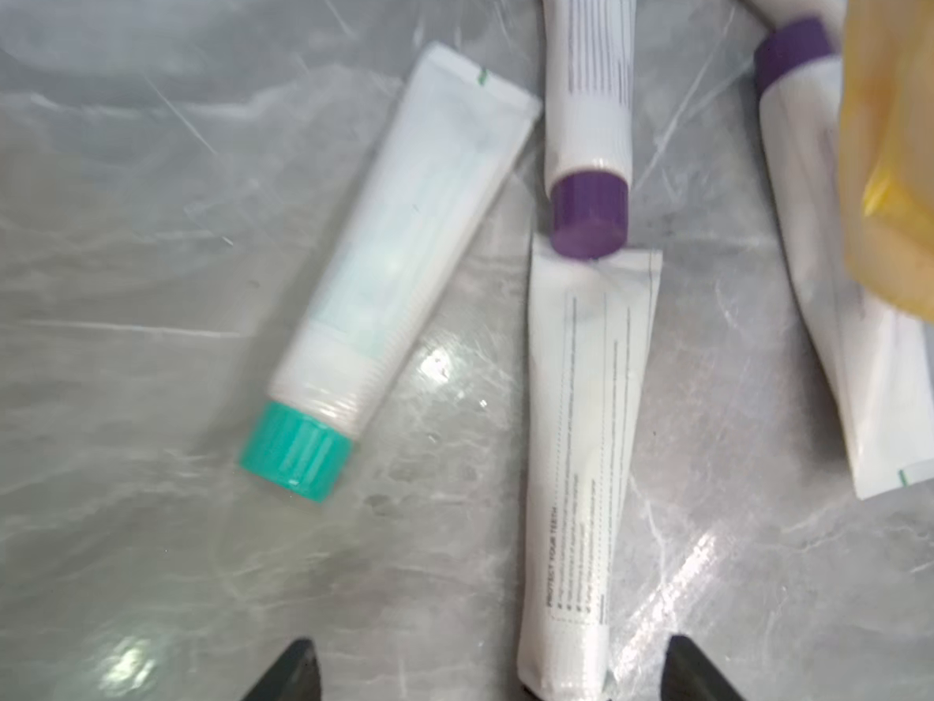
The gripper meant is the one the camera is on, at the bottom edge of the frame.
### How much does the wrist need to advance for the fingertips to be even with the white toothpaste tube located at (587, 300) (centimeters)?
That'd be 11.9 centimeters.

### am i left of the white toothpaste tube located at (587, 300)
Yes

